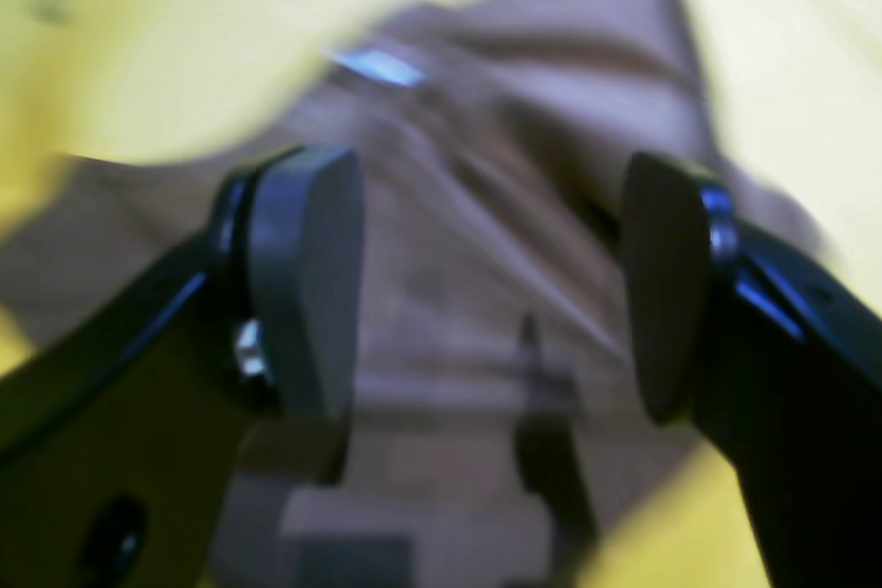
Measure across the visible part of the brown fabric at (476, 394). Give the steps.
Physical size ≈ 20.4 cm
Edges: (313, 89), (570, 570)
Apparent size = sqrt((570 - 313)^2 + (570 - 89)^2) = 545 px
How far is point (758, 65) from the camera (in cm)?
29.8
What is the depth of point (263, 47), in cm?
26.9
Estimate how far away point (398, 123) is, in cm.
26.5
